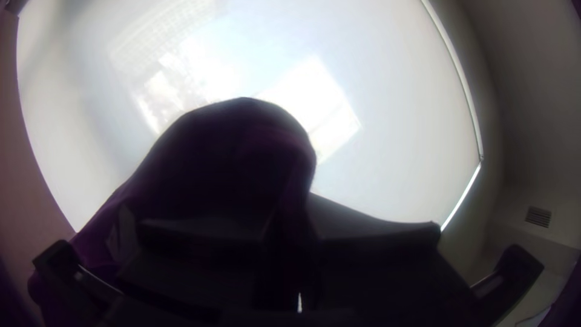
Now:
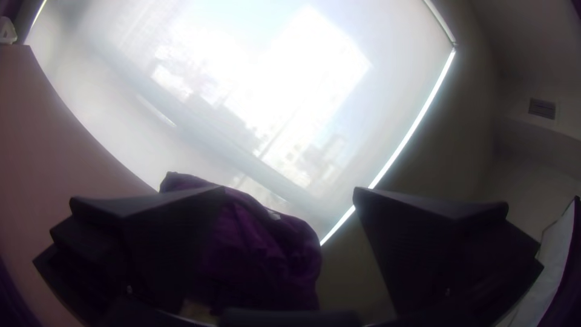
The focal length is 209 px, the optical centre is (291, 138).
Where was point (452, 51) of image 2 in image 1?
[478, 165]
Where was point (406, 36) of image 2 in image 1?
[448, 157]
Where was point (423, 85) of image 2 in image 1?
[445, 206]
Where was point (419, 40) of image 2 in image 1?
[456, 160]
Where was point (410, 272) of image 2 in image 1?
on the gripper
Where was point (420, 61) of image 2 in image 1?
[450, 182]
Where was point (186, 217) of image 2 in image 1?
on the gripper
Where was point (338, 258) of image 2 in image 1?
out of view
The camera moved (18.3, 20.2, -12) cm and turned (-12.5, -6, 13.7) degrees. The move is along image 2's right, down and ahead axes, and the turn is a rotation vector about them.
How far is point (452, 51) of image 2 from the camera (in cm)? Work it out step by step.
Same point in image 1: (478, 165)
Lens distortion: too large to triangulate
Depth by eye ~ 72.1 cm
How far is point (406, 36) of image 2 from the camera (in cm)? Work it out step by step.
Same point in image 1: (448, 157)
Lens distortion: too large to triangulate
Depth by eye ~ 66.2 cm
